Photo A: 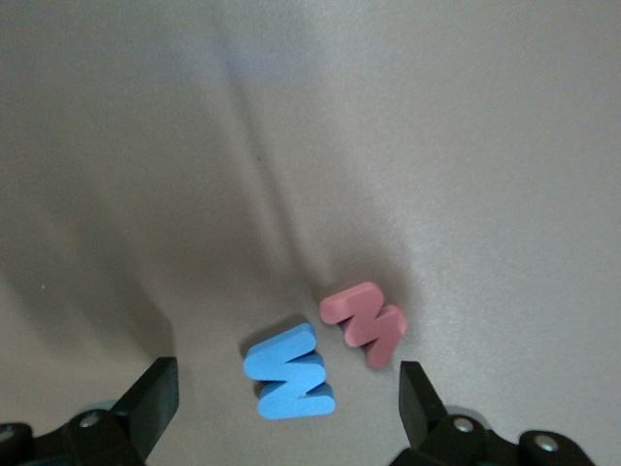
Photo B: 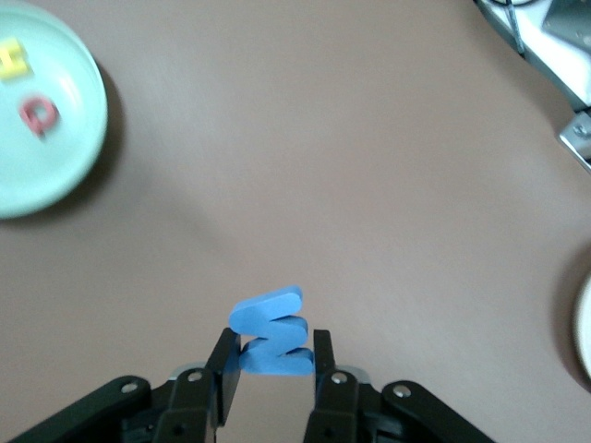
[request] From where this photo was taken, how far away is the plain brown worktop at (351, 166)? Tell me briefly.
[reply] Close to 38 cm.
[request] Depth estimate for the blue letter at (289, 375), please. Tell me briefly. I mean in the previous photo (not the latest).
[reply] Approximately 15 cm.
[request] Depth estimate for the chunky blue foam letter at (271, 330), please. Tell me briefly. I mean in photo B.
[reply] About 14 cm from the camera.
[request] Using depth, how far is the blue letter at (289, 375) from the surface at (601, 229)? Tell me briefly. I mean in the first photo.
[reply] About 14 cm apart.
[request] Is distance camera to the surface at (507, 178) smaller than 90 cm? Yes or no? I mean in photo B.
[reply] Yes
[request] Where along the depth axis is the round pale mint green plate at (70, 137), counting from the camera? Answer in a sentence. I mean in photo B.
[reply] It's roughly 35 cm from the lens.
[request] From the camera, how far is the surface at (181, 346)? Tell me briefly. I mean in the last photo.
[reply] Around 36 cm.
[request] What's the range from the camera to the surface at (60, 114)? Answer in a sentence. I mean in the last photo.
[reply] Its depth is about 35 cm.
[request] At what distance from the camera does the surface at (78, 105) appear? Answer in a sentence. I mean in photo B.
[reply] The depth is 35 cm.
